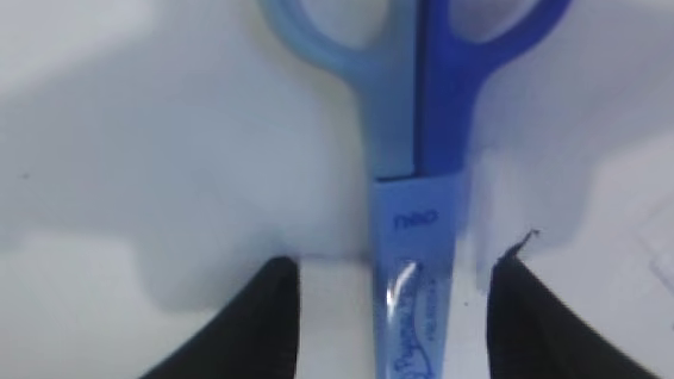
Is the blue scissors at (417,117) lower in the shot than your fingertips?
No.
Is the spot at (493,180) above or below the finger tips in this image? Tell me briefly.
In the image, the spot at (493,180) is above the finger tips.
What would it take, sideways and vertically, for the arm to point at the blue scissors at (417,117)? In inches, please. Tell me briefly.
Needs 0.2 in right and 1.6 in up to point at the blue scissors at (417,117).
